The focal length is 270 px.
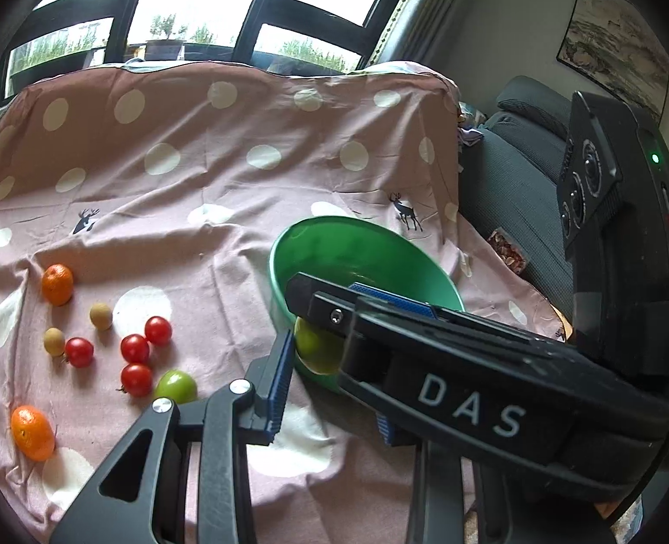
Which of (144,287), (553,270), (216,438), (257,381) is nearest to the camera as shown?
(216,438)

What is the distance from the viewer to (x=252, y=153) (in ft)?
1.517

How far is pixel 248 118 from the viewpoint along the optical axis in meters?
0.468

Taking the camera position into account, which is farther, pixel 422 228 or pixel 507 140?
pixel 507 140

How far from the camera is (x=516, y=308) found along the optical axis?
519 millimetres

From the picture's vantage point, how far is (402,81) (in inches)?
21.58

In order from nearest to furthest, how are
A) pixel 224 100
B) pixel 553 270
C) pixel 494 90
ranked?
pixel 224 100
pixel 553 270
pixel 494 90

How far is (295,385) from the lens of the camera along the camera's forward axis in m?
0.192

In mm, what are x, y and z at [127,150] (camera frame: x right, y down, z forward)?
(-379, -223, 338)

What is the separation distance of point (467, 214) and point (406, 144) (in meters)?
0.270

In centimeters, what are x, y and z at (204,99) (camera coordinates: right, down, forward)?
(-26.1, -34.7, 40.6)

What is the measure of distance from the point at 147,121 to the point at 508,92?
1.195m

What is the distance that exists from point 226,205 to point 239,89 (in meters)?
0.302

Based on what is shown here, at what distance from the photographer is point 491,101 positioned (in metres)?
0.869

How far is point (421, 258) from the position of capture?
1.040ft

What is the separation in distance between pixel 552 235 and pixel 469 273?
323 mm

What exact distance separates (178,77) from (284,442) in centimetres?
62.7

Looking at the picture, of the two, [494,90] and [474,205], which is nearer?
[474,205]

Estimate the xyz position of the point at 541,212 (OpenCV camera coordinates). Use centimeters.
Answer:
(59.5, -17.1, 57.6)

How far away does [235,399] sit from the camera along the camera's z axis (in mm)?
66

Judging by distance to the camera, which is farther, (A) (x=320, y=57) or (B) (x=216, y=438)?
(A) (x=320, y=57)

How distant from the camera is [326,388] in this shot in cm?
22.8

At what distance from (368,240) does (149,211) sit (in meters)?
0.306
